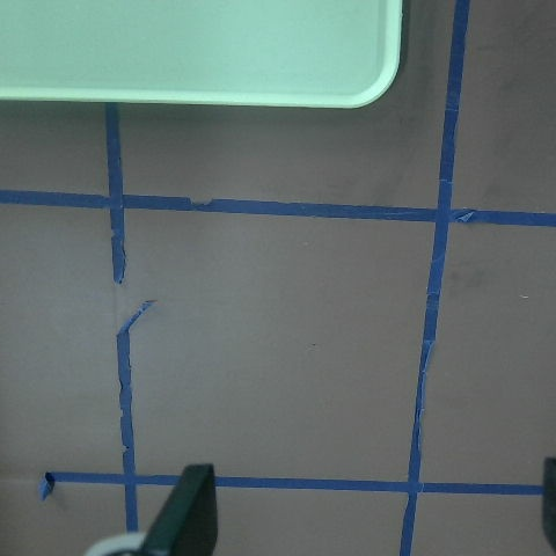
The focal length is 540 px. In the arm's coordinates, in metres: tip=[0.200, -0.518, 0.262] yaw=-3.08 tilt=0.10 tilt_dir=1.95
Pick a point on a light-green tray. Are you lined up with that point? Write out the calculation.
Light-green tray: at (270, 52)
Where the gripper would land: (343, 287)
Error right in the image ≈ -0.048 m
Error up in the image ≈ 0.171 m
Image right, in the arm's axes = (cos(yaw), sin(yaw)) = (cos(-3.08), sin(-3.08)) = (-0.998, -0.062)
Image up, in the arm's axes = (-sin(yaw), cos(yaw)) = (0.062, -0.998)
Move = error right × image right + error up × image up = -0.048 × (-0.998, -0.062) + 0.171 × (0.062, -0.998) = (0.059, -0.168) m
New position = tip + move = (0.200, -0.518) + (0.059, -0.168) = (0.259, -0.686) m
Length of the move = √(0.059² + (-0.168)²) = 0.178 m
Lined up (within 0.02 m)? 0.178 ≥ 0.02, so no
